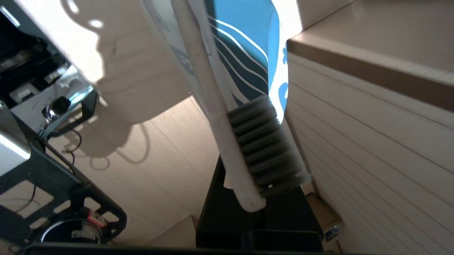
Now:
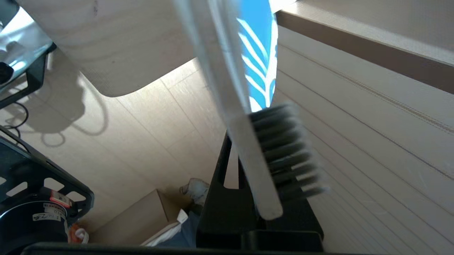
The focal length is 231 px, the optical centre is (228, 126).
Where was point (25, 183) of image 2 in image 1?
[68, 201]
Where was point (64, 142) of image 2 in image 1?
[108, 165]
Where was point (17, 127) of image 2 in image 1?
[73, 152]
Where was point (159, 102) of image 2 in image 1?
[194, 129]
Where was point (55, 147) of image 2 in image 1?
[101, 171]
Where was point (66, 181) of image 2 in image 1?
[102, 202]
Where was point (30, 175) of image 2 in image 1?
[74, 194]
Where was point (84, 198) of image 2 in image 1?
[118, 219]
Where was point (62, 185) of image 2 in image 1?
[99, 205]
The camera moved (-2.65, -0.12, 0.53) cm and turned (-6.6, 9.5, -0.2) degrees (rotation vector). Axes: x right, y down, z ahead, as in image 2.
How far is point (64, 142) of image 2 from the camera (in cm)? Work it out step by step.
Match in image 1: (108, 165)
Lens distortion: small
With the camera's turn undone = (108, 165) rotated by (6.6, -9.5, 0.2) degrees = (56, 140)
Parallax in x = 56 - 64 = -8 px, too small to triangulate
Estimated depth ≈ 95.8 cm
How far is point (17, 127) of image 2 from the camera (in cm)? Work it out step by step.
Match in image 1: (73, 152)
Lens distortion: small
With the camera's turn undone = (73, 152) rotated by (6.6, -9.5, 0.2) degrees = (11, 126)
Parallax in x = 11 - 17 = -6 px, too small to triangulate
Estimated depth ≈ 85.2 cm
